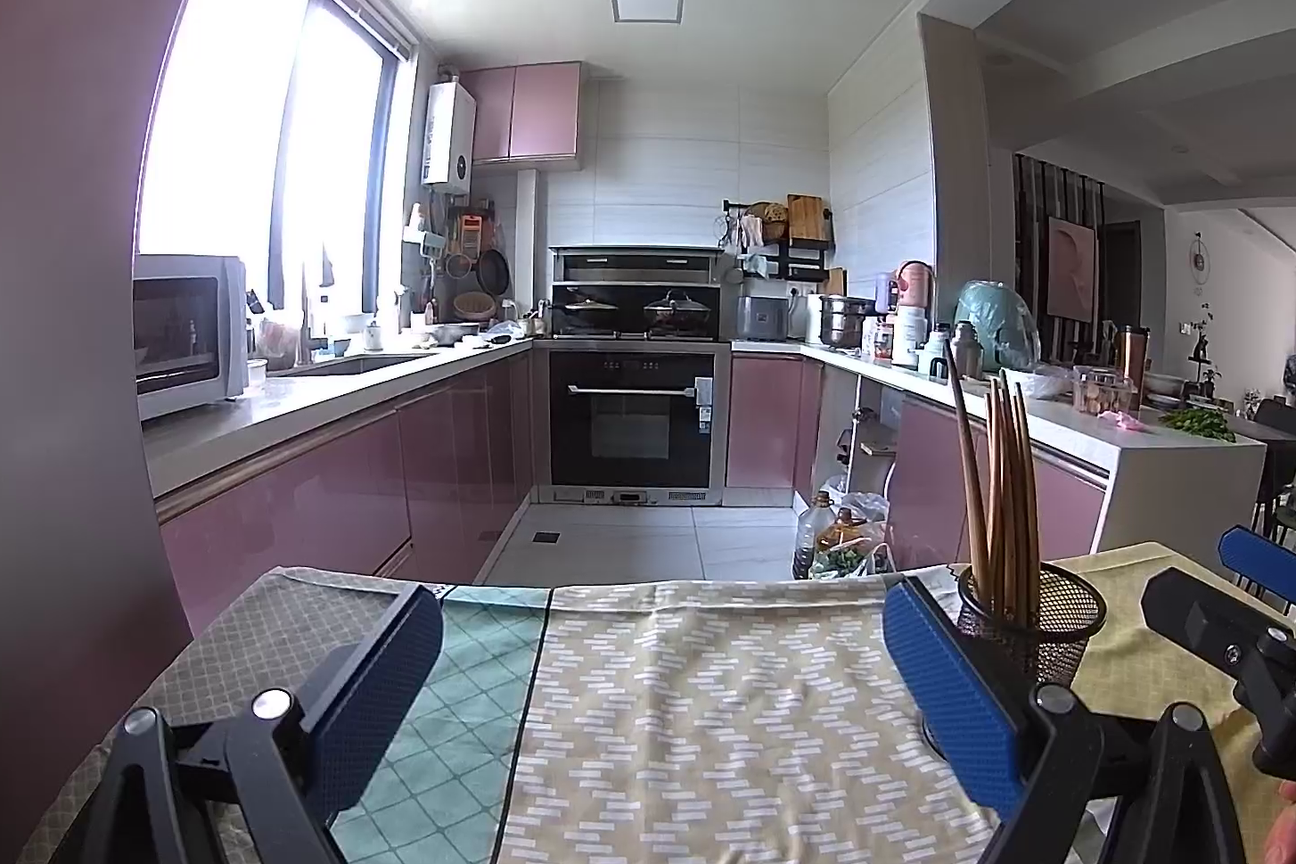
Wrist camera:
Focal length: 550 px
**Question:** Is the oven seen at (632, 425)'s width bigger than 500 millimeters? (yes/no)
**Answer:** yes

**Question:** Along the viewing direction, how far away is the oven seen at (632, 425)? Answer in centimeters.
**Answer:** about 257 centimeters

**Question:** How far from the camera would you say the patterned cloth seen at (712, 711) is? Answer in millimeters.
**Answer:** about 297 millimeters

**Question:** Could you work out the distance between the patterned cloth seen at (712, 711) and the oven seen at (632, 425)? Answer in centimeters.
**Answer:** about 229 centimeters

